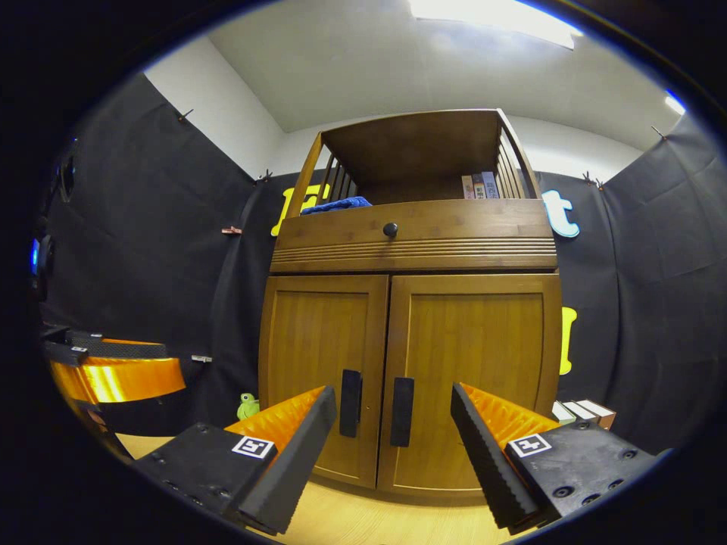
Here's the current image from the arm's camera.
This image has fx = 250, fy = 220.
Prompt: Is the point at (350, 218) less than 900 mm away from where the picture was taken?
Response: yes

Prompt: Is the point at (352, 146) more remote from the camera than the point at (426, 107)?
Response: no

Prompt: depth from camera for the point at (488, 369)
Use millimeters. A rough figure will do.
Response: 301 mm

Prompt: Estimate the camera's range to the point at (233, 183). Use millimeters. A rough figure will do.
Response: 1168 mm

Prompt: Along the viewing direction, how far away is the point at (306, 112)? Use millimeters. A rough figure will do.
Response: 1926 mm

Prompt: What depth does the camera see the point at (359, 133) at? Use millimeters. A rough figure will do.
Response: 742 mm

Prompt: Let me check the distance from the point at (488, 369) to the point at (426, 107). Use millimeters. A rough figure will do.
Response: 2540 mm

